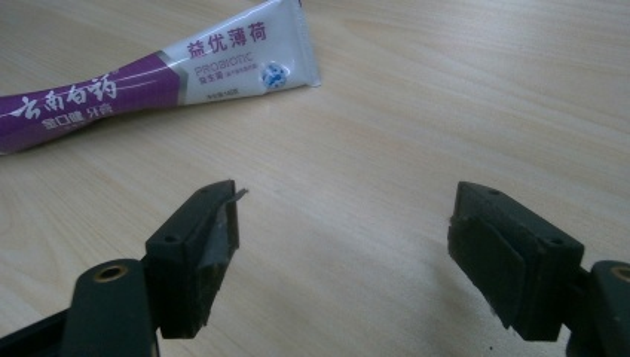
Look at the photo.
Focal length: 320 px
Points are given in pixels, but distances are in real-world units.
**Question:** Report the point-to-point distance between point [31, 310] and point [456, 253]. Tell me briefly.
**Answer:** Straight line: 169 millimeters.

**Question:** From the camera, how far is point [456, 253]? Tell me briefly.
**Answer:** Approximately 94 millimeters.

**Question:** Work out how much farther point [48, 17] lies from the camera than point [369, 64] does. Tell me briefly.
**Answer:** Looks like 94 millimeters.

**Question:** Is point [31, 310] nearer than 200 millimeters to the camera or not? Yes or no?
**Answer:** yes

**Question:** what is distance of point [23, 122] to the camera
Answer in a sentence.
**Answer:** I'd say 160 millimeters.

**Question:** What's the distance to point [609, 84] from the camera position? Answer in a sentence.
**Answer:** It's 141 millimeters away.

